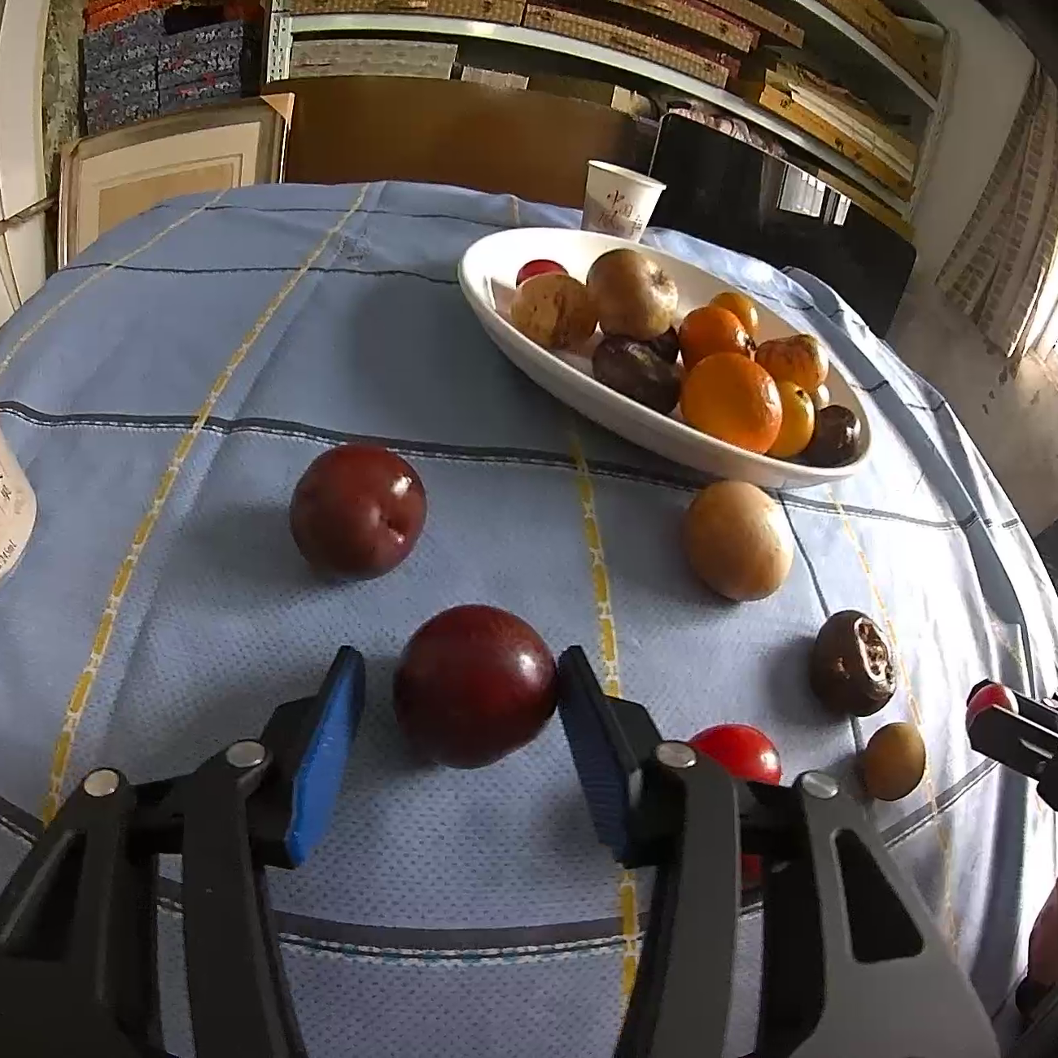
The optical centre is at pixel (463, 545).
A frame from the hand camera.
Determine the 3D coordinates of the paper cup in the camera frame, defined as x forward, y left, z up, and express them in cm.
(34.1, -13.6, 29.1)
